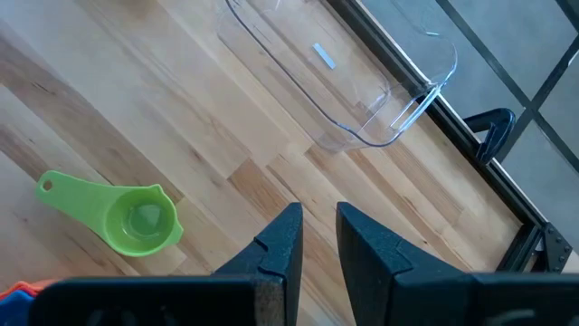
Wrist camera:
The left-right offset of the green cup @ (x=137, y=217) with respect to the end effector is 18 centimetres left.
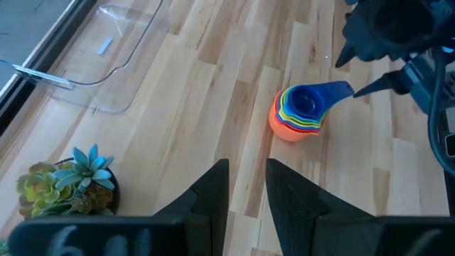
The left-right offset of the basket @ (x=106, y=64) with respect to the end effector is 23 centimetres left.
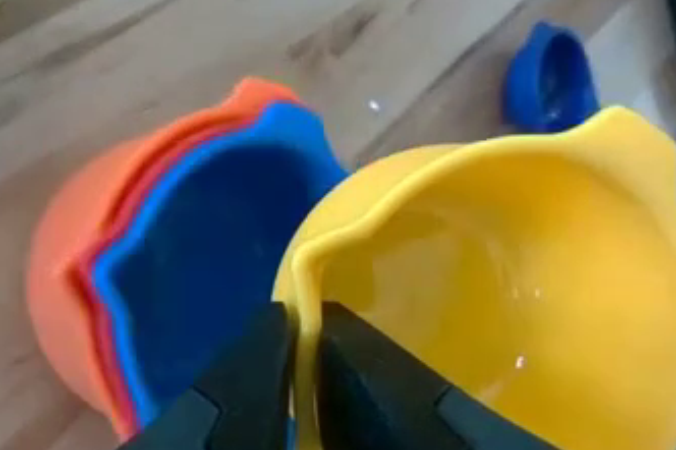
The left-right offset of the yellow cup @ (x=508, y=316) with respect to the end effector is 4 centimetres right.
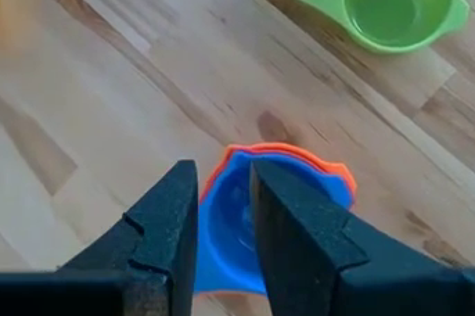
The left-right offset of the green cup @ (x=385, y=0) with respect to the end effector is 12 centimetres right.
